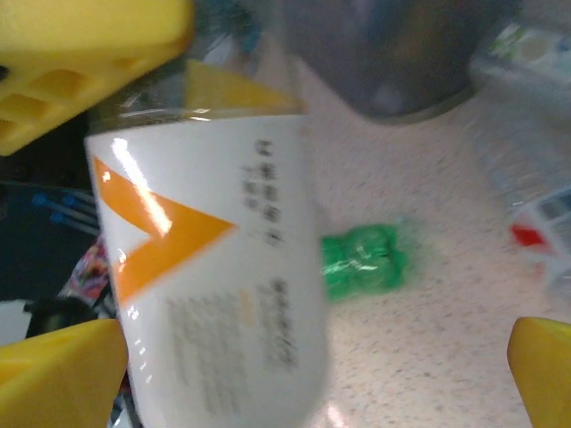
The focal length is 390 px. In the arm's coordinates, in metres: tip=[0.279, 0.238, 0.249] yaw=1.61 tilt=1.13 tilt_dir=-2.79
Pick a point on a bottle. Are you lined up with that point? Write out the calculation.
Bottle: pixel (566, 223)
Where the gripper would land if lowered vertically: (511, 406)
Offset right in the picture: about 0.068 m
Offset up in the picture: about 0.089 m
Picture right, in the arm's axes = (cos(yaw), sin(yaw)) = (cos(1.61), sin(1.61)) = (-0.039, 0.999)
Picture up, in the arm's axes = (-sin(yaw), cos(yaw)) = (-0.999, -0.039)
Move = offset right * picture right + offset up * picture up = 0.068 * (-0.039, 0.999) + 0.089 * (-0.999, -0.039) = (-0.092, 0.064) m
New position = tip + move = (0.279, 0.238) + (-0.092, 0.064) = (0.187, 0.302) m
Length of the move = sqrt((-0.092)^2 + 0.064^2) = 0.112 m
Lined up (within 0.02 m)? 0.112 >= 0.02, so no
